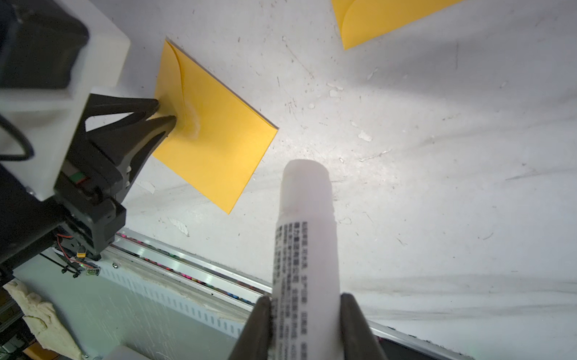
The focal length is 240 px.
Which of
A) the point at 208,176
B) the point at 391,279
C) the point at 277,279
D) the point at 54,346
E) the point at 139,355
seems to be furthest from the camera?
the point at 54,346

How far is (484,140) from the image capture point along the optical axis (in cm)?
14.5

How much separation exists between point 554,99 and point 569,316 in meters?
0.161

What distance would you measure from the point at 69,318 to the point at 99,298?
0.217 m

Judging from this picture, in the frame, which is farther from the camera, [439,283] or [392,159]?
[439,283]

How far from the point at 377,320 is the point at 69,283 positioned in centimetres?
58.3

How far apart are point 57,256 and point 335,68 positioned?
1.895ft

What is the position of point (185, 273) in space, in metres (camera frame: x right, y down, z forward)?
(-0.137, 0.117, 0.346)

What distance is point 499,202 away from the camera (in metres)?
0.157

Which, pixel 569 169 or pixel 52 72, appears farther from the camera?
pixel 569 169

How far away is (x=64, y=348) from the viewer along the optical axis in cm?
71.1

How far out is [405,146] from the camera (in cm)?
16.4

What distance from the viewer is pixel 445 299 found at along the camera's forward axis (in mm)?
208

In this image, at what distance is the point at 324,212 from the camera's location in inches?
3.71

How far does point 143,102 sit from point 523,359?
381 mm

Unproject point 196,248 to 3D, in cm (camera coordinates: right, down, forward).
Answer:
(-11.0, 7.6, 30.7)

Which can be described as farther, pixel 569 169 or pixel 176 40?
pixel 176 40

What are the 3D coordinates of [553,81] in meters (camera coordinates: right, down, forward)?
(0.143, -0.050, 0.120)

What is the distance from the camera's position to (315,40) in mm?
155

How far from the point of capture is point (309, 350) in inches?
2.69

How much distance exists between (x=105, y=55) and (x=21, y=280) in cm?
78.6

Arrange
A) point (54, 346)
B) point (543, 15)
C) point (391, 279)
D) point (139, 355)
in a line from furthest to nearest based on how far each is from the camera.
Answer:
1. point (54, 346)
2. point (139, 355)
3. point (391, 279)
4. point (543, 15)

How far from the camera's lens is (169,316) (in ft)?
1.369
